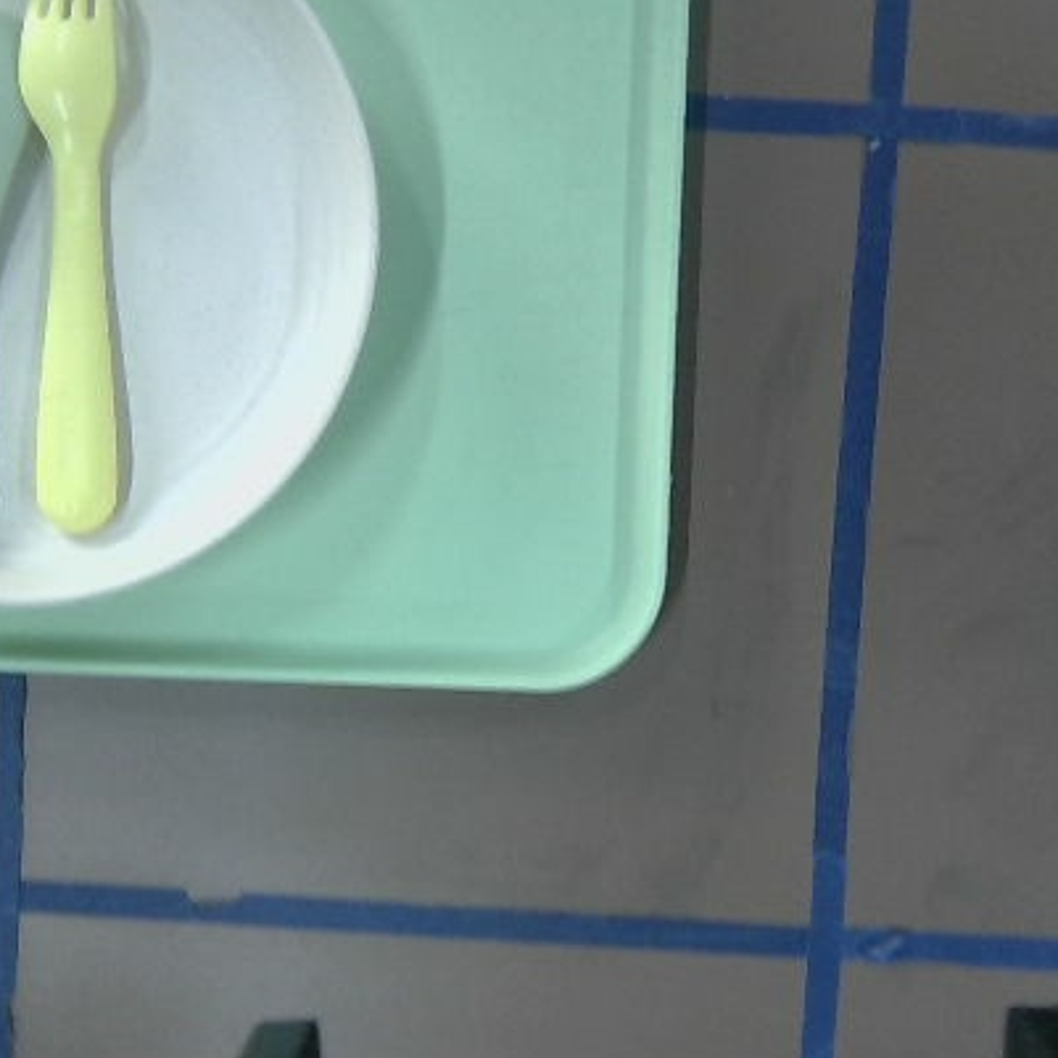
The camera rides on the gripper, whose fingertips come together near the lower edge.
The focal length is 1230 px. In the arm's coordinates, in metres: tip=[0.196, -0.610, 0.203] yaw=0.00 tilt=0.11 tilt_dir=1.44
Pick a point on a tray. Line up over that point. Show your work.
Tray: pixel (468, 534)
Spot straight below the gripper: (603, 813)
Gap right in the picture ≈ -0.038 m
Gap up in the picture ≈ 0.083 m
Picture right, in the arm's axes = (cos(yaw), sin(yaw)) = (cos(0.00), sin(0.00)) = (1.000, 0.000)
Picture up, in the arm's axes = (-sin(yaw), cos(yaw)) = (0.000, 1.000)
Move = gap right · picture right + gap up · picture up = -0.038 · (1.000, 0.000) + 0.083 · (0.000, 1.000) = (-0.038, 0.083) m
Goal = tip + move = (0.196, -0.610) + (-0.038, 0.083) = (0.158, -0.527) m
Distance to move = √((-0.038)² + 0.083²) = 0.091 m
Lined up before the move (within 0.02 m)? 0.091 ≥ 0.02, so no
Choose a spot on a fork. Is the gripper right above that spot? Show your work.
Fork: pixel (69, 77)
Spot straight below the gripper: (603, 813)
Gap right in the picture ≈ -0.141 m
Gap up in the picture ≈ 0.207 m
Picture right, in the arm's axes = (cos(yaw), sin(yaw)) = (cos(0.00), sin(0.00)) = (1.000, 0.000)
Picture up, in the arm's axes = (-sin(yaw), cos(yaw)) = (0.000, 1.000)
Move = gap right · picture right + gap up · picture up = -0.141 · (1.000, 0.000) + 0.207 · (0.000, 1.000) = (-0.141, 0.207) m
Goal = tip + move = (0.196, -0.610) + (-0.141, 0.207) = (0.055, -0.403) m
Distance to move = √((-0.141)² + 0.207²) = 0.250 m
Lined up (within 0.02 m)? 0.250 ≥ 0.02, so no
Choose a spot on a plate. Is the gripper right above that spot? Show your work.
Plate: pixel (238, 159)
Spot straight below the gripper: (603, 813)
Gap right in the picture ≈ -0.099 m
Gap up in the picture ≈ 0.188 m
Picture right, in the arm's axes = (cos(yaw), sin(yaw)) = (cos(0.00), sin(0.00)) = (1.000, 0.000)
Picture up, in the arm's axes = (-sin(yaw), cos(yaw)) = (0.000, 1.000)
Move = gap right · picture right + gap up · picture up = -0.099 · (1.000, 0.000) + 0.188 · (0.000, 1.000) = (-0.099, 0.188) m
Goal = tip + move = (0.196, -0.610) + (-0.099, 0.188) = (0.097, -0.422) m
Distance to move = √((-0.099)² + 0.188²) = 0.212 m
Lined up (within 0.02 m)? 0.212 ≥ 0.02, so no
